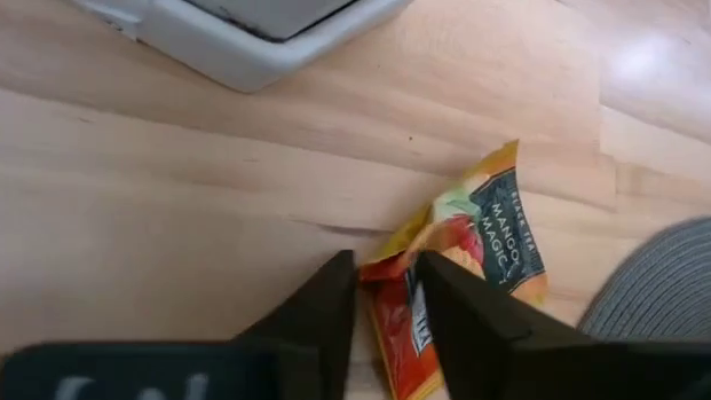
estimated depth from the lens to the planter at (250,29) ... 8cm
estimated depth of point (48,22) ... 8cm
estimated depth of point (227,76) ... 9cm
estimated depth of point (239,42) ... 8cm
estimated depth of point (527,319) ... 6cm
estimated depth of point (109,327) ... 8cm
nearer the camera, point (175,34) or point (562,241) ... Point (175,34)
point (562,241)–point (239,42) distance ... 14cm
